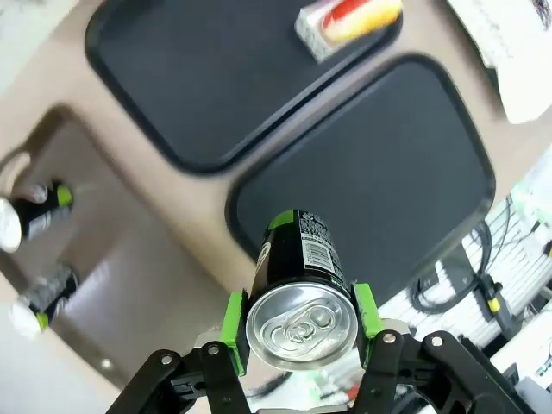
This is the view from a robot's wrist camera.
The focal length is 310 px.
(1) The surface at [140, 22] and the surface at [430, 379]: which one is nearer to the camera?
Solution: the surface at [430, 379]
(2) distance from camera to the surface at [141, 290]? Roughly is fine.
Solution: 15in
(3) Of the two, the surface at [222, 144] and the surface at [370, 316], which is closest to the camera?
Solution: the surface at [370, 316]
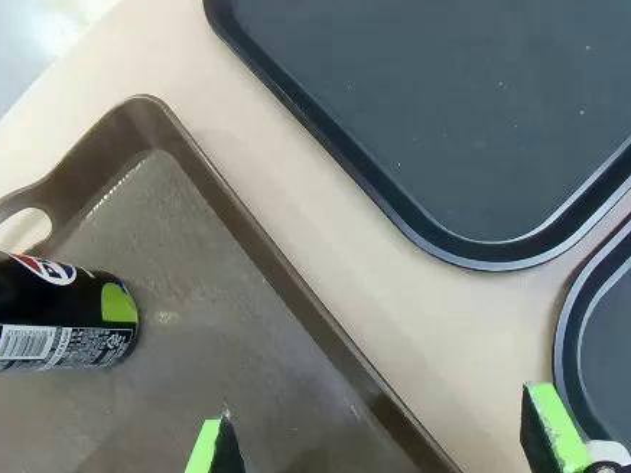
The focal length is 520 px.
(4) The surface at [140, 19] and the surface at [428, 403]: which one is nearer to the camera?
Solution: the surface at [428, 403]
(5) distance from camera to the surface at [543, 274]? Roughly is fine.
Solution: 9in
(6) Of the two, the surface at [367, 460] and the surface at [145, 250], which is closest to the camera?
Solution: the surface at [367, 460]
